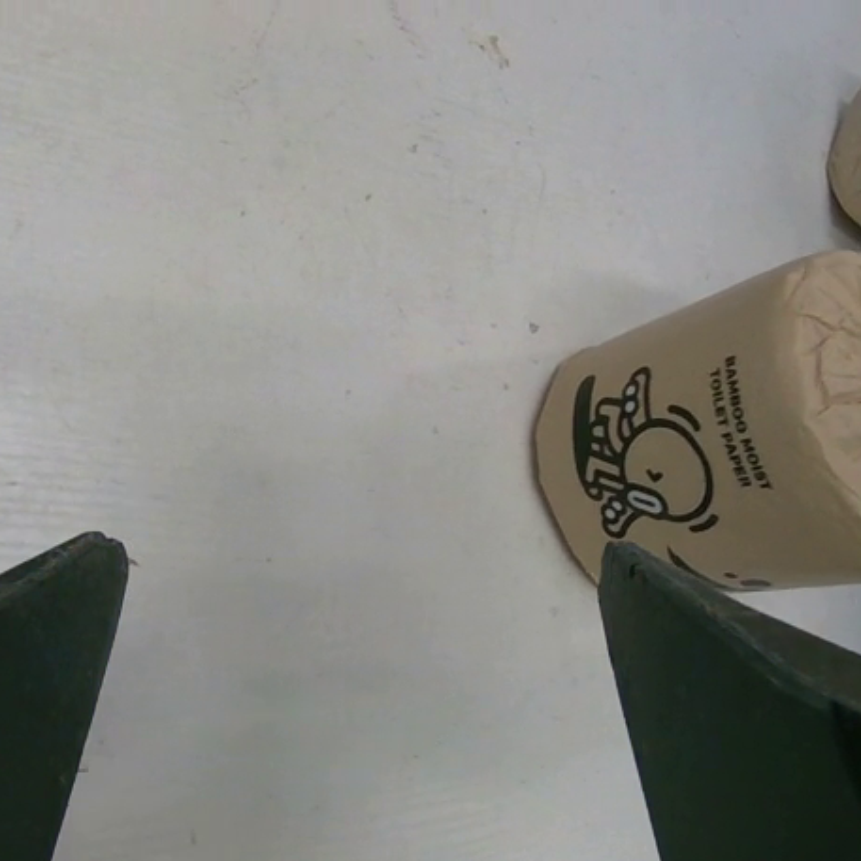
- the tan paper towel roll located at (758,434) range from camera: 9 inches
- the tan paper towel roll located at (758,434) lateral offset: Right by 4 inches
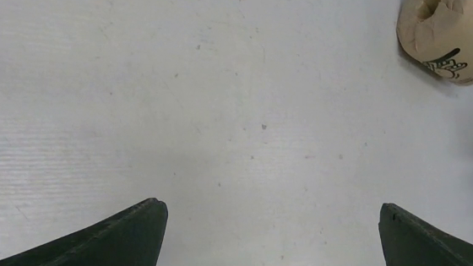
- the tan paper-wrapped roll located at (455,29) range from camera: 16 inches
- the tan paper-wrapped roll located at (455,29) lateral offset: Right by 8 inches
